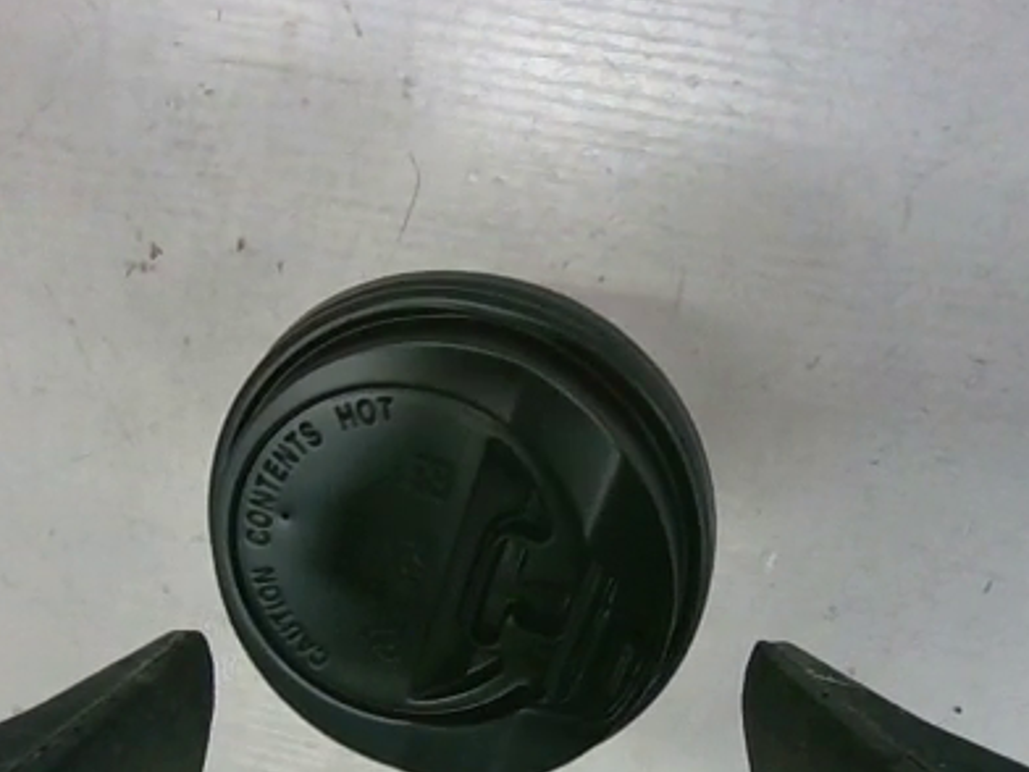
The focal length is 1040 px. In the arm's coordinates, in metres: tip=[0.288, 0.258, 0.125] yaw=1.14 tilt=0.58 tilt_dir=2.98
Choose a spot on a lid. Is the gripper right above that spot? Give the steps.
Lid: at (460, 523)
Where the gripper would land: (491, 620)
Error right in the picture ≈ -0.005 m
Error up in the picture ≈ 0.015 m
Picture right, in the arm's axes = (cos(yaw), sin(yaw)) = (cos(1.14), sin(1.14)) = (0.418, 0.909)
Picture up, in the arm's axes = (-sin(yaw), cos(yaw)) = (-0.909, 0.418)
Move = error right × picture right + error up × picture up = -0.005 × (0.418, 0.909) + 0.015 × (-0.909, 0.418) = (-0.016, 0.002) m
Target = tip + move = (0.288, 0.258) + (-0.016, 0.002) = (0.272, 0.260) m
Distance to move = √((-0.016)² + 0.002²) = 0.016 m
Lined up (within 0.02 m)? 0.016 < 0.02, so yes
